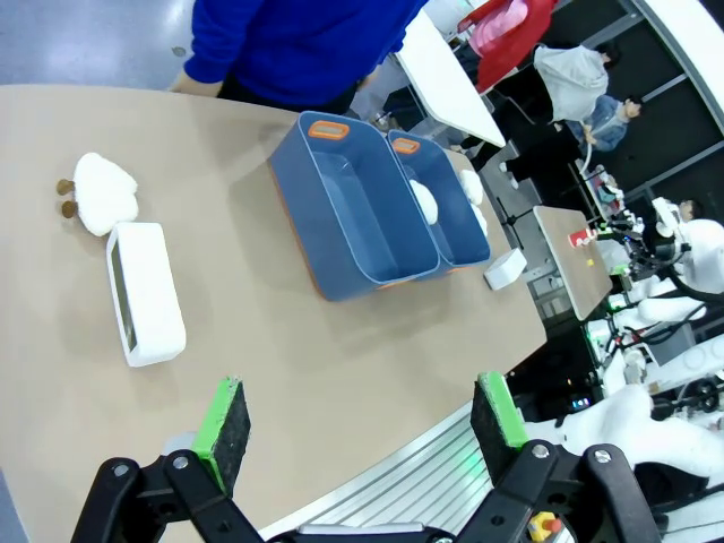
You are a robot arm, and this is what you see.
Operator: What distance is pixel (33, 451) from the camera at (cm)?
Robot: 26.4cm
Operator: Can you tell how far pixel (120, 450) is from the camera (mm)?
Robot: 326mm
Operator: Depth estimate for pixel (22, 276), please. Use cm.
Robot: 31.2cm
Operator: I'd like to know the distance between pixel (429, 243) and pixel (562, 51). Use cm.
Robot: 321.7cm
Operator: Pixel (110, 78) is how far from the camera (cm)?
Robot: 133.9cm
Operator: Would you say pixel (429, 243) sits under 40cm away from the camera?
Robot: no
